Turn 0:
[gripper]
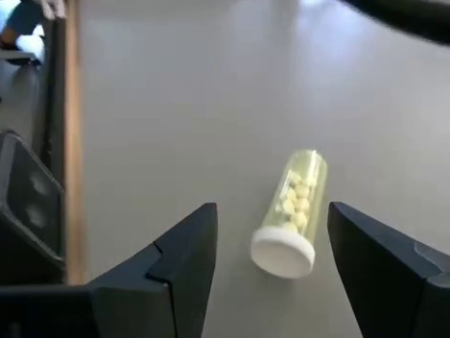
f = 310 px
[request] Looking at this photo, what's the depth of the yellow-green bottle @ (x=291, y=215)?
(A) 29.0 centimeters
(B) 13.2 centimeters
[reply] (B) 13.2 centimeters
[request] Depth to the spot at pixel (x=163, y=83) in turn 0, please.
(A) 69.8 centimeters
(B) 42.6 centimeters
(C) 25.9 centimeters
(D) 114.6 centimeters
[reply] (C) 25.9 centimeters
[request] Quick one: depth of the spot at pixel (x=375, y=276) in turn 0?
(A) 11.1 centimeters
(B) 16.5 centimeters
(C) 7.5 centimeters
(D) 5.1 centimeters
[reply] (C) 7.5 centimeters
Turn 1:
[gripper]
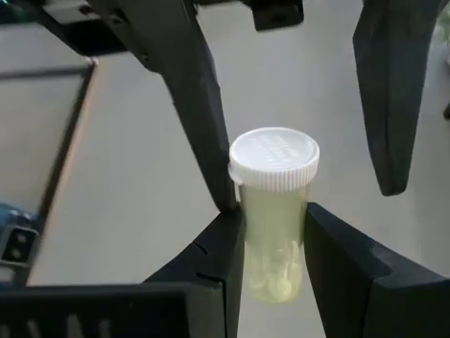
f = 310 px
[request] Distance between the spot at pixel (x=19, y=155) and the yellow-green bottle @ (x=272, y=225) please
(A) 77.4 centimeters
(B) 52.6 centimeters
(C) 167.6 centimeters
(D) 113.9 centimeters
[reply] (B) 52.6 centimeters
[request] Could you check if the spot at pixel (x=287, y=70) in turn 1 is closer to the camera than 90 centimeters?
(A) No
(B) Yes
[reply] (B) Yes
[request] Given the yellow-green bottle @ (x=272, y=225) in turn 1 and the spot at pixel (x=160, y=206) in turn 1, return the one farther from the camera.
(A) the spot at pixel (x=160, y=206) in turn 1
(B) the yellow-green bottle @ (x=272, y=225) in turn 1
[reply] (A) the spot at pixel (x=160, y=206) in turn 1
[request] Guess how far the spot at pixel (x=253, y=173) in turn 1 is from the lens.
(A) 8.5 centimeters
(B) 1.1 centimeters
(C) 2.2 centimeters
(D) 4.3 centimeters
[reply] (A) 8.5 centimeters
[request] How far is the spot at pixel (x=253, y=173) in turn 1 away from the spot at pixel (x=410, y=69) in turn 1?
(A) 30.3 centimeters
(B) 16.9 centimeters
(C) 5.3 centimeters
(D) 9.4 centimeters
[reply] (C) 5.3 centimeters
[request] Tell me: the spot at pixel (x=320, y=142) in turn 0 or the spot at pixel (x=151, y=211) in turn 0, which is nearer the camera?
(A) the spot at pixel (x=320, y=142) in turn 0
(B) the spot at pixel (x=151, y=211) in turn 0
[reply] (B) the spot at pixel (x=151, y=211) in turn 0
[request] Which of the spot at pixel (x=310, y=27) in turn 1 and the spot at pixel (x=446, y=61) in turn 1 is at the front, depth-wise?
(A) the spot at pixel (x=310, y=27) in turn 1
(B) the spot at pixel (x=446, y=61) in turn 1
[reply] (B) the spot at pixel (x=446, y=61) in turn 1
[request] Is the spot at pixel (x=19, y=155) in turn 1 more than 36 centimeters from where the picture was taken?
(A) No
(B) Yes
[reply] (B) Yes
